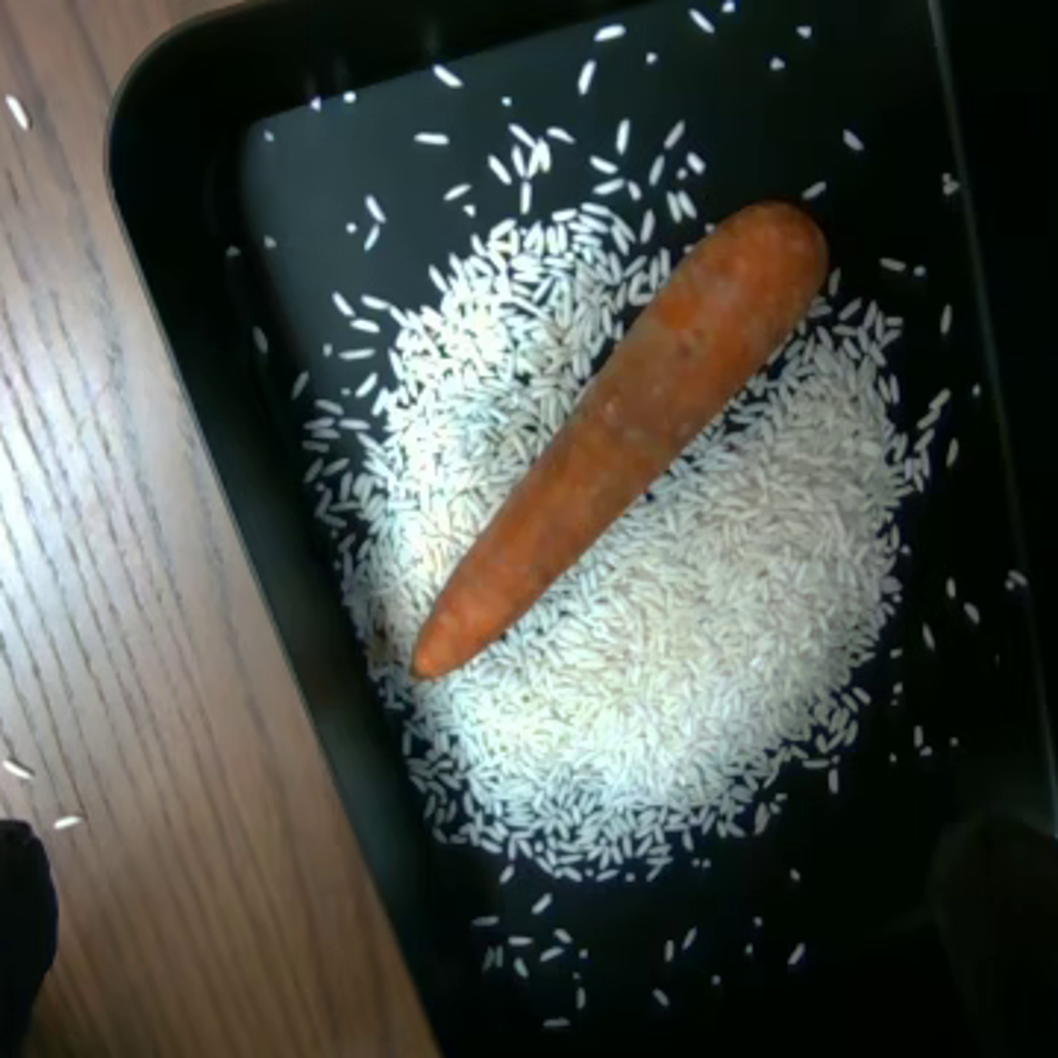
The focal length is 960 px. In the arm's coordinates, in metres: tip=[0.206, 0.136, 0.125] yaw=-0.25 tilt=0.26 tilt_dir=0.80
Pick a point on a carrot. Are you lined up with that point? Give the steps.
Carrot: pixel (721, 318)
Spot straight below the gripper: (410, 543)
Offset right in the picture ≈ 0.062 m
Offset up in the picture ≈ 0.053 m
Picture right, in the arm's axes = (cos(yaw), sin(yaw)) = (cos(-0.25), sin(-0.25)) = (0.969, -0.247)
Picture up, in the arm's axes = (-sin(yaw), cos(yaw)) = (0.247, 0.969)
Move = offset right × picture right + offset up × picture up = 0.062 × (0.969, -0.247) + 0.053 × (0.247, 0.969) = (0.073, 0.036) m
New position = tip + move = (0.206, 0.136) + (0.073, 0.036) = (0.279, 0.172) m
Length of the move = √(0.073² + 0.036²) = 0.081 m
Lined up (within 0.02 m)? 0.081 ≥ 0.02, so no
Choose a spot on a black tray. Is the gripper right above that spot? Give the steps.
Black tray: pixel (968, 83)
Spot straight below the gripper: (410, 543)
Offset right in the picture ≈ 0.124 m
Offset up in the picture ≈ 0.105 m
Picture right, in the arm's axes = (cos(yaw), sin(yaw)) = (cos(-0.25), sin(-0.25)) = (0.969, -0.247)
Picture up, in the arm's axes = (-sin(yaw), cos(yaw)) = (0.247, 0.969)
Move = offset right × picture right + offset up × picture up = 0.124 × (0.969, -0.247) + 0.105 × (0.247, 0.969) = (0.146, 0.071) m
New position = tip + move = (0.206, 0.136) + (0.146, 0.071) = (0.352, 0.207) m
Length of the move = √(0.146² + 0.071²) = 0.162 m
Lined up (within 0.02 m)? 0.162 ≥ 0.02, so no
